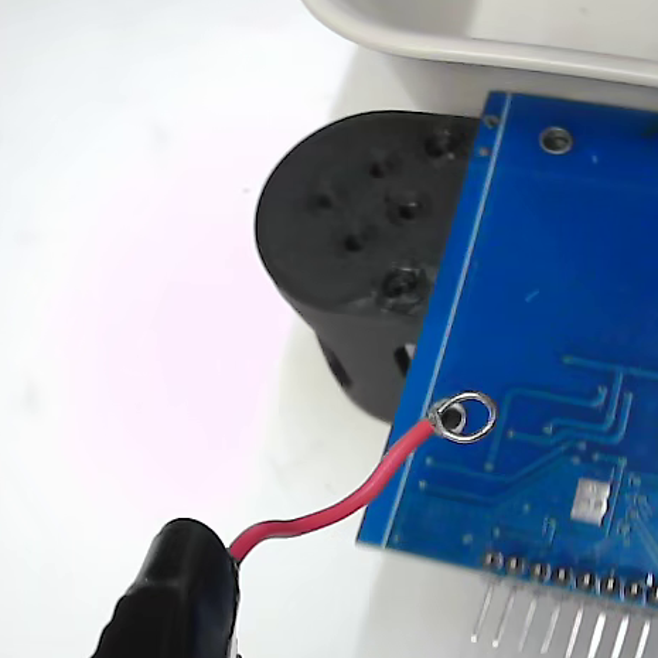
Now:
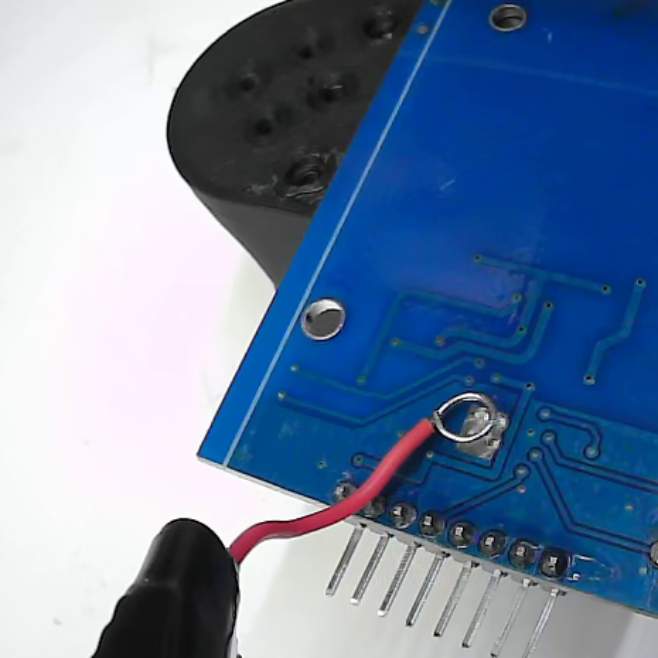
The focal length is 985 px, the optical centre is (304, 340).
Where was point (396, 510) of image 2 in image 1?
[536, 569]
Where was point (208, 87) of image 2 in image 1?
[288, 202]
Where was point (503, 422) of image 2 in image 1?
[606, 490]
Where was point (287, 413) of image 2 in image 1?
[430, 499]
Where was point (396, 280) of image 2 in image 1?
[504, 381]
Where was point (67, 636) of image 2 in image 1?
out of view
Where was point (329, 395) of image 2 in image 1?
[462, 481]
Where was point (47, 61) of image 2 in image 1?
[40, 145]
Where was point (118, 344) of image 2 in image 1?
[168, 426]
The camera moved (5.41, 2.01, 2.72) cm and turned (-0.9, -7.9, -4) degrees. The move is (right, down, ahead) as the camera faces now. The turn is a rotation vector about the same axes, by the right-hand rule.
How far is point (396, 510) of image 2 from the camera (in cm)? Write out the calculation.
Match in image 1: (536, 569)
Lens distortion: too large to triangulate
Estimated depth: about 15.3 cm
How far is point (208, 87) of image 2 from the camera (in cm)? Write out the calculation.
Match in image 1: (288, 202)
Lens distortion: too large to triangulate
Estimated depth: about 21.5 cm
